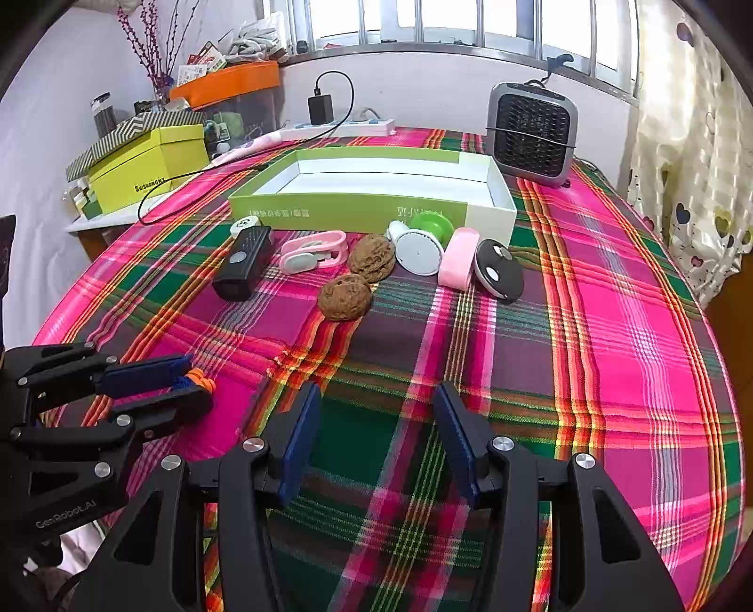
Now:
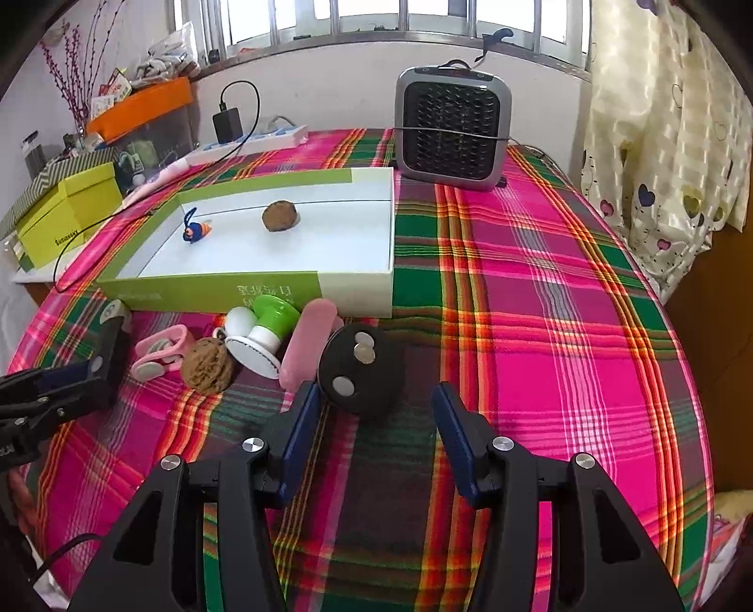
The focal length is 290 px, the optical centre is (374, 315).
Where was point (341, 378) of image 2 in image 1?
[490, 268]
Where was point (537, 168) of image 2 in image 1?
[592, 179]
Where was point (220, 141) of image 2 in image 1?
[313, 122]
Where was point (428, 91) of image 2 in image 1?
[517, 102]
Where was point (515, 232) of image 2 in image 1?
[579, 217]
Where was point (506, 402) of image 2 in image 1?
[590, 310]
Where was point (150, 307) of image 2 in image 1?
[282, 225]
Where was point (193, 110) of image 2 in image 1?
[278, 93]
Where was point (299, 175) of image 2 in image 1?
[412, 150]
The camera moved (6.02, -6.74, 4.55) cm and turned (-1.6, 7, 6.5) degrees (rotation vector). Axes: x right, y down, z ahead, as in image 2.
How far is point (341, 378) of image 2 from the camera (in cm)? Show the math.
In image 1: (490, 268)
Lens distortion: too large to triangulate
Depth by eye ≈ 12.2 cm
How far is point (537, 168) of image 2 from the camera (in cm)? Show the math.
In image 1: (592, 179)
Lens distortion: too large to triangulate
Depth by eye ≈ 36.0 cm
